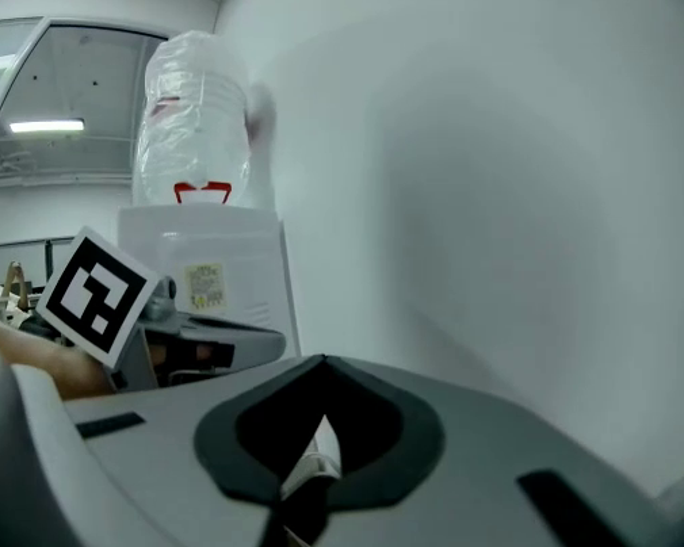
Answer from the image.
**Where in the image do you see the plastic-wrapped bottle, and how far from the camera (in cm)?**
(197, 117), 26 centimeters

**Give the 3D distance separating the spot at (499, 211) and the spot at (163, 358). Roughly is fine. Reply in plain English.**
Going straight from the spot at (499, 211) to the spot at (163, 358) covers 31 centimeters.

